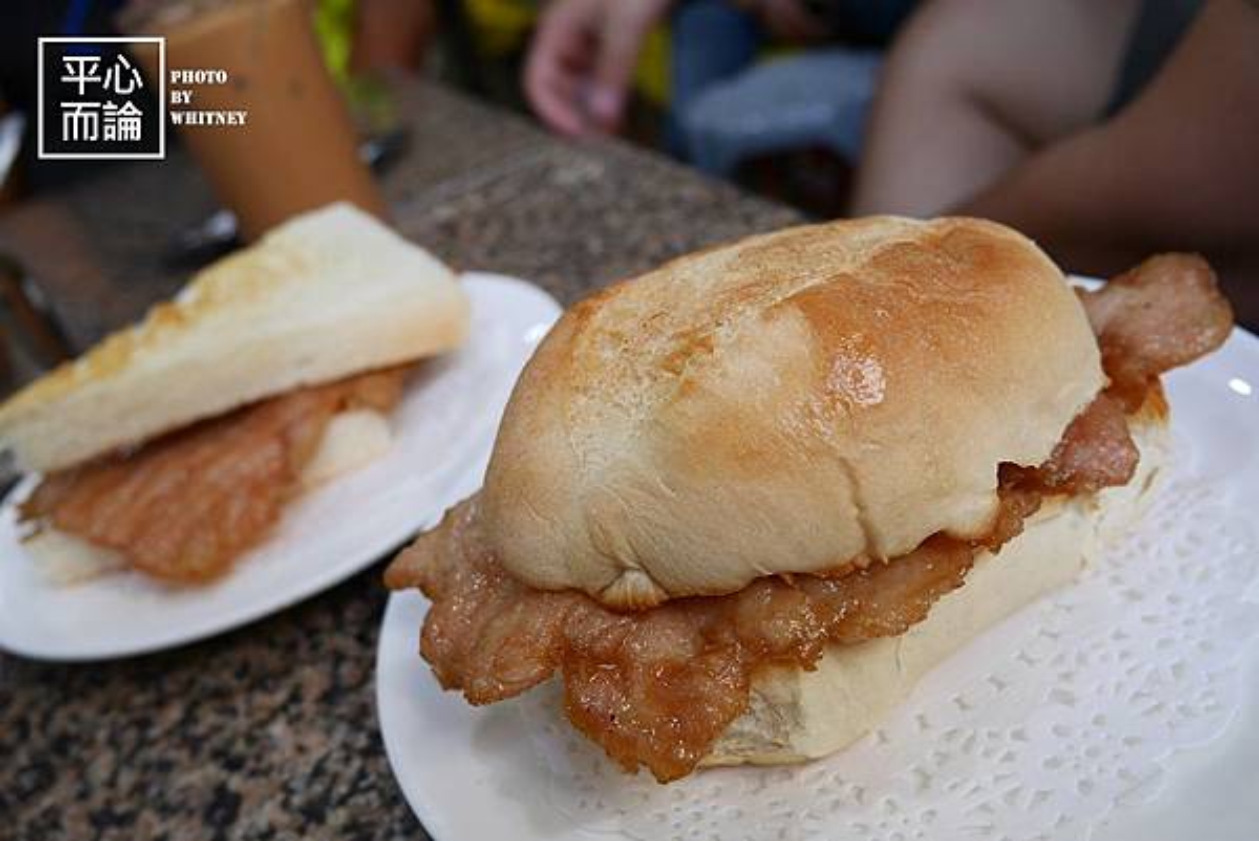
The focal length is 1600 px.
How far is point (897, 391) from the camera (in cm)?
26.2
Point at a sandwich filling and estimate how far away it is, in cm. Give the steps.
Position in the image: (783, 615)
Edges: (475, 703), (1230, 326)
Span in the image = √((1230 − 475)² + (703 − 326)²) = 844 px
Actual span ≈ 14.4 cm
Distance = focal length × actual span ÷ span in the image = 1600 × 14.4 ÷ 844 = 27.3 cm
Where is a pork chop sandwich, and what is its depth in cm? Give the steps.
Position in the image: (802, 483)
Edges: (424, 647), (1218, 294)
Span in the image = √((1218 − 424)² + (647 − 294)²) = 869 px
Actual span ≈ 14.8 cm
Distance = focal length × actual span ÷ span in the image = 1600 × 14.8 ÷ 869 = 27.2 cm
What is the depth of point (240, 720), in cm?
34.3
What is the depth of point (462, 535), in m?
0.301
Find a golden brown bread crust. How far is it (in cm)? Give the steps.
Position in the image: (785, 410)
Edges: (487, 502), (1083, 317)
Span in the image = √((1083 − 487)² + (502 − 317)²) = 624 px
Actual span ≈ 10.5 cm
Distance = focal length × actual span ÷ span in the image = 1600 × 10.5 ÷ 624 = 26.9 cm
